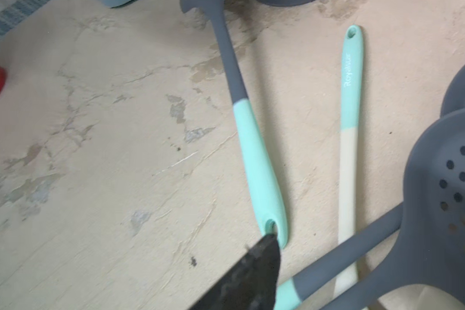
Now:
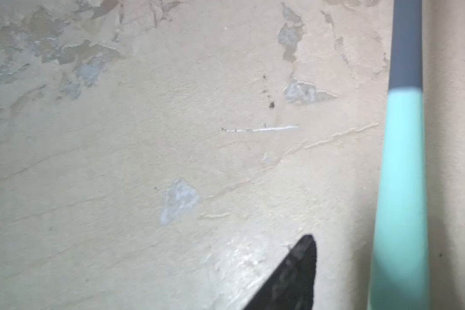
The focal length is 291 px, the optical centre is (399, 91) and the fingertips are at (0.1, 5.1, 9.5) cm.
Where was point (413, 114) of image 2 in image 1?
[246, 110]
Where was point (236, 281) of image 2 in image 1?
[187, 233]
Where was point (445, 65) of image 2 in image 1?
[269, 84]
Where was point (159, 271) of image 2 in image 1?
[140, 255]
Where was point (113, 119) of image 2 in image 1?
[74, 208]
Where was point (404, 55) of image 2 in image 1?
[234, 86]
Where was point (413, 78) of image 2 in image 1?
[241, 95]
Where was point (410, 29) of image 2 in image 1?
[236, 75]
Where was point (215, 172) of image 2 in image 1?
[155, 196]
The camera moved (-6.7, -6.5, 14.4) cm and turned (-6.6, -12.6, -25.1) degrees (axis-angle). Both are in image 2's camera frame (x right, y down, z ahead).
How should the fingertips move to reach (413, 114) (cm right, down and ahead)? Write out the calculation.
In image 1: (246, 110)
Lens distortion: small
Corrected for the turn = (246, 110) rotated by (6.6, 12.6, 25.1) degrees = (330, 28)
Disparity in y = 28 - 114 = -86 px
Pixels from centre = 28 - 91 = -63 px
Depth = (focal length · move down - pixels from centre · move ahead) / disparity = (291 · (-6.5) - (-63) · 14.4) / (-86) = (-1891.5 - (-907.2)) / (-86) = -984.3 / (-86) = 11.4 cm
Right of the camera = (x - centre x) · depth / focal length = (413 - 399) · 11.4 / 291 = 0.5 cm
Down from the camera = (y - centre y) · depth / focal length = (114 - 91) · 11.4 / 291 = 0.9 cm
From the fingertips = (right, down, depth) - fingertips = (0.5, 0.9, 11.4) - (0.1, 5.1, 9.5) = (0.4, -4.2, 1.9) cm
Is that point where the fingertips would close? no
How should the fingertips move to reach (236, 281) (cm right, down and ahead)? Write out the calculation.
In image 1: (187, 233)
Lens distortion: small
Corrected for the turn = (187, 233) rotated by (6.6, 12.6, 25.1) degrees = (250, 106)
Disparity in y = 106 - 281 = -175 px
Pixels from centre = 106 - 91 = 15 px
Depth = (focal length · move down - pixels from centre · move ahead) / disparity = (291 · (-6.5) - 15 · 14.4) / (-175) = (-1891.5 - 216) / (-175) = -2107.5 / (-175) = 12.0 cm
Right of the camera ≈ -6.7 cm
Down from the camera ≈ 7.3 cm
From the fingertips = (right, down, depth) - fingertips = (-6.7, 7.3, 12.0) - (0.1, 5.1, 9.5) = (-6.8, 2.2, 2.5) cm
Is that point where the fingertips would close? no
